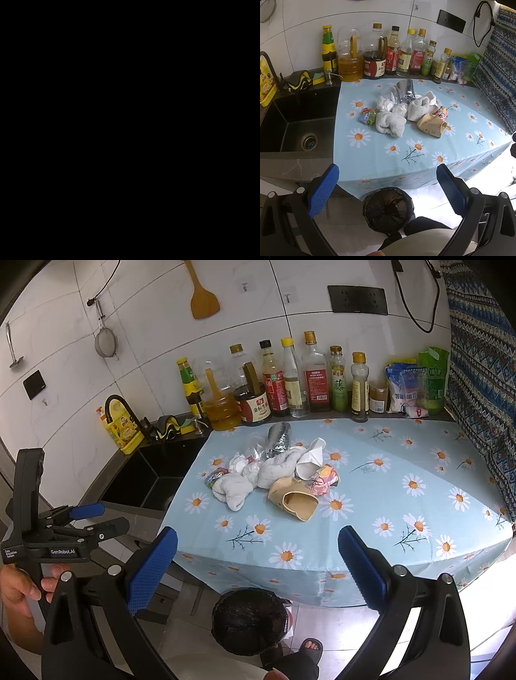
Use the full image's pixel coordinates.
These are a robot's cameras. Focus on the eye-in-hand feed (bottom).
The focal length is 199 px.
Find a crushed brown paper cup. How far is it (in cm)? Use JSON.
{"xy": [295, 500], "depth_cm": 34.4}
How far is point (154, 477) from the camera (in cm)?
85.9
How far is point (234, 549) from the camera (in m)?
0.34
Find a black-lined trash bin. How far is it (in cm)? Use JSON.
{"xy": [250, 619], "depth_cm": 60.5}
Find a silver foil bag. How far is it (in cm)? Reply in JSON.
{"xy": [279, 438], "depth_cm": 44.7}
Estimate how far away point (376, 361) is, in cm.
44.9
